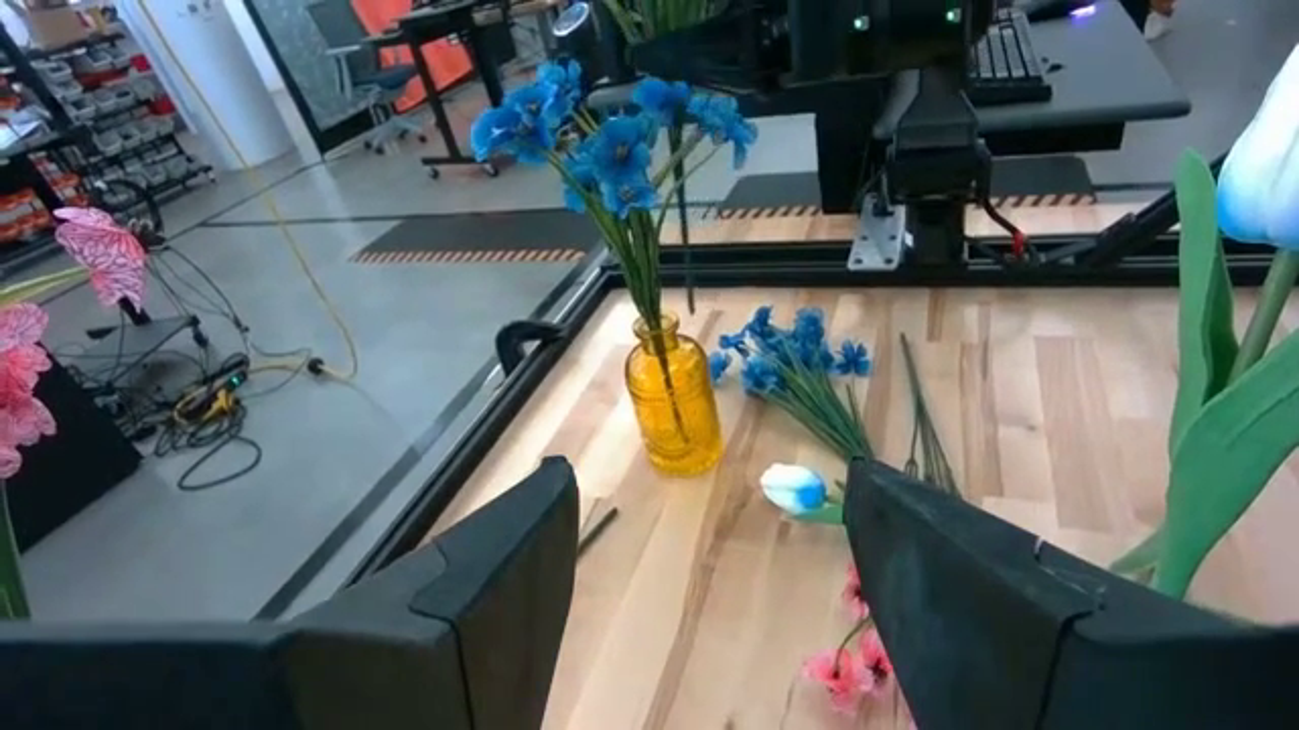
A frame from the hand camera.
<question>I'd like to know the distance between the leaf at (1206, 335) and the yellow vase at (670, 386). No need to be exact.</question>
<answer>0.35 meters</answer>
